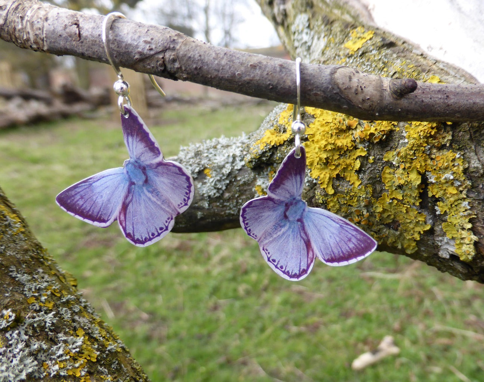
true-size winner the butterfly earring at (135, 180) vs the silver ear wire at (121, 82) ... butterfly earring
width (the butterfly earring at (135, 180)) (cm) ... 3
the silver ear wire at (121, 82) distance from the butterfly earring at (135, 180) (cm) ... 2
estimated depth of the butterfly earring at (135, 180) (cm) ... 10
